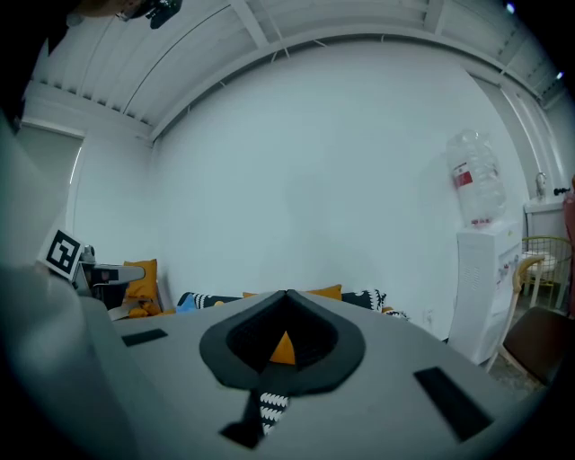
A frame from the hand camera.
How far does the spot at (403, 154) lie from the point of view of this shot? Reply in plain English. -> Roughly 56.2 cm.
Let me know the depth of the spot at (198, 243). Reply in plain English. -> The depth is 97.4 cm.
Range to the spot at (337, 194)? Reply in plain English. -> 67.7 cm or so.
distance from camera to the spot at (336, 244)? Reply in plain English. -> Looks like 67.1 cm.
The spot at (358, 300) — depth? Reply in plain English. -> It's 57.3 cm away.
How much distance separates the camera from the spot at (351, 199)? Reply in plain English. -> Approximately 65.4 cm.
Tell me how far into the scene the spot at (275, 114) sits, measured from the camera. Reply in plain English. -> It's 80.7 cm away.
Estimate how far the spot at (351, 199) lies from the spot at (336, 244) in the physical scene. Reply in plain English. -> About 24.4 cm, straight-line.
